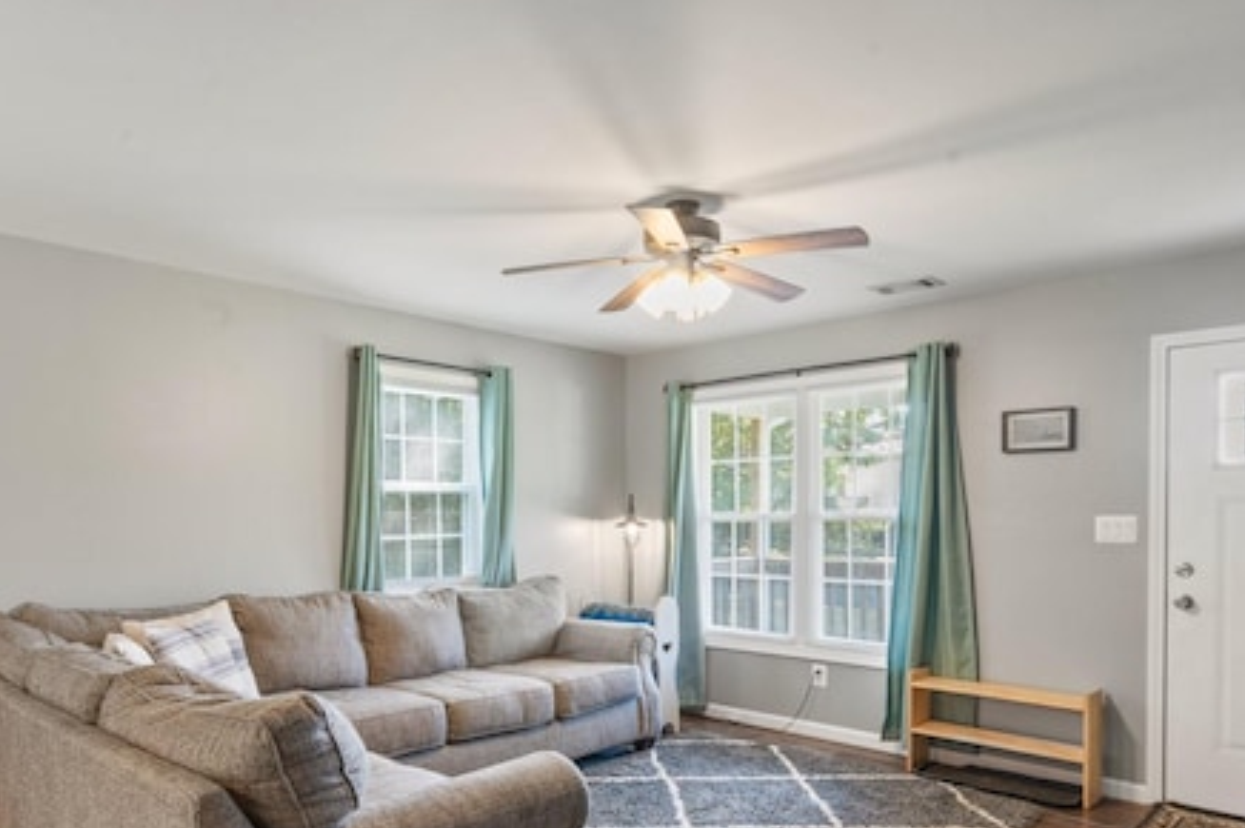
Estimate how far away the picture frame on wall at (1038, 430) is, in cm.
407.0
